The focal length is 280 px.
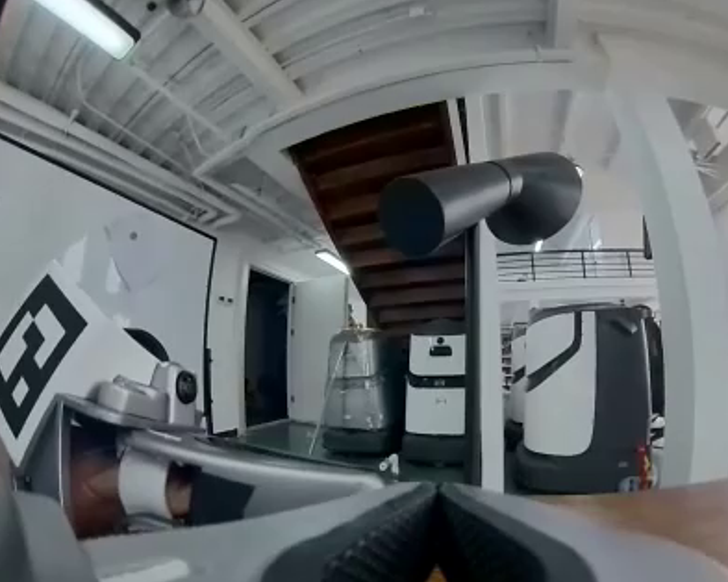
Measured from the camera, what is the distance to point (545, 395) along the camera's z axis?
117.9 cm

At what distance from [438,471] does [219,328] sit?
299.6 cm

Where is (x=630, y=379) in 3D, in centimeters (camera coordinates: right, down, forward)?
(130.1, 39.0, 92.9)

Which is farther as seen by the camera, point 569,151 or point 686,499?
point 569,151

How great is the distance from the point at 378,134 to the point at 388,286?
1.53 metres

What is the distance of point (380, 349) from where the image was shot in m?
2.37

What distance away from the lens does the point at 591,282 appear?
5155 millimetres

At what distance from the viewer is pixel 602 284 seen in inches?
198.26

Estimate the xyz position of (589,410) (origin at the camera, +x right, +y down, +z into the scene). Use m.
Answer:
(1.103, 0.567, 0.999)

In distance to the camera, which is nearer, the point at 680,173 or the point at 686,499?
the point at 686,499

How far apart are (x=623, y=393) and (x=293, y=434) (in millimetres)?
3367

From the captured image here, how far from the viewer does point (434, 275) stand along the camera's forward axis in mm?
2735

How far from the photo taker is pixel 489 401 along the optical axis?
42.85 inches

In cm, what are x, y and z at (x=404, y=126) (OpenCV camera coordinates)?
(24.2, -120.0, 196.1)

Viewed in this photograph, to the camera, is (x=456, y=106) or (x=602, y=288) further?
(x=602, y=288)

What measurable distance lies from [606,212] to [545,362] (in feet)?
23.30

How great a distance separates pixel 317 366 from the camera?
12.867 feet

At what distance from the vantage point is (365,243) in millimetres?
2790

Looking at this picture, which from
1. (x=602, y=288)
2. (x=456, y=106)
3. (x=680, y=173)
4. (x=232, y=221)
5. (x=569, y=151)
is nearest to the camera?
(x=680, y=173)

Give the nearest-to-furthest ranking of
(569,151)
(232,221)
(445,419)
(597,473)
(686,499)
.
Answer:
1. (686,499)
2. (597,473)
3. (445,419)
4. (232,221)
5. (569,151)

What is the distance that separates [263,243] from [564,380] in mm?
3976

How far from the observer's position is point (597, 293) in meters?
5.01

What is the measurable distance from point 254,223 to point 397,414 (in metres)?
2.85
